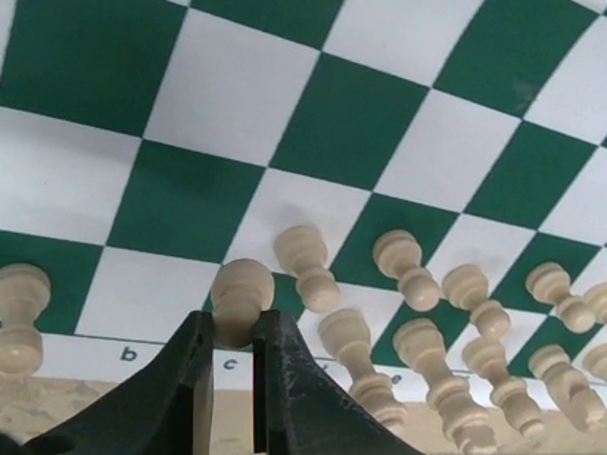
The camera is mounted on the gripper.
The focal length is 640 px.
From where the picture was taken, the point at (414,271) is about 202 millimeters away.
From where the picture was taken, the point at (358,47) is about 169 millimeters away.
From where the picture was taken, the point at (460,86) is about 186 millimeters away.
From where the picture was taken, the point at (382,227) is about 211 millimeters away.
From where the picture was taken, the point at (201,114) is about 167 millimeters away.
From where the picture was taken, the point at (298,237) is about 198 millimeters away.
